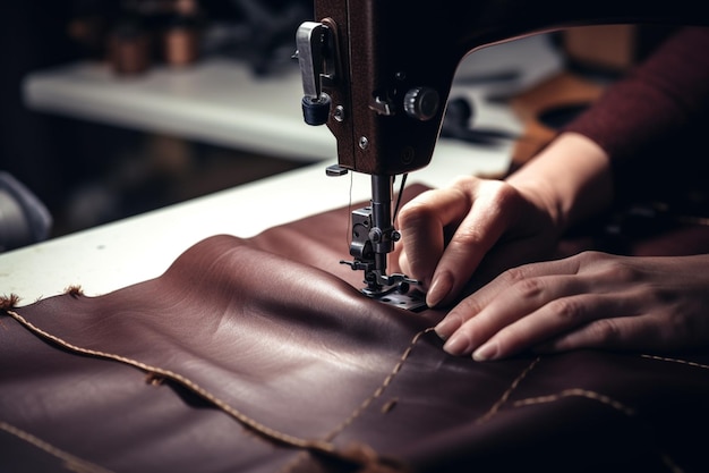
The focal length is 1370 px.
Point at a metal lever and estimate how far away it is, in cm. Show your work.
Position in the image: (314, 70)
Edge pixels: (312, 22), (316, 125)
Size in the image = √((316 - 312)² + (125 - 22)²) = 103 px
Real size ≈ 6.4 cm
Distance = focal length · real size / size in the image = 1370 · 6.4 / 103 = 85.1 cm
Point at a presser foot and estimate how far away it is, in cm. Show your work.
Position in the image: (391, 288)
Edge pixels: (340, 263), (426, 306)
Size in the image = √((426 - 340)² + (306 - 263)²) = 96 px
Real size ≈ 6.2 cm
Distance = focal length · real size / size in the image = 1370 · 6.2 / 96 = 88.5 cm
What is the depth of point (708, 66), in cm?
115.6
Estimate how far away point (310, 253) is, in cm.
96.4
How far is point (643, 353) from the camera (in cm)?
80.7
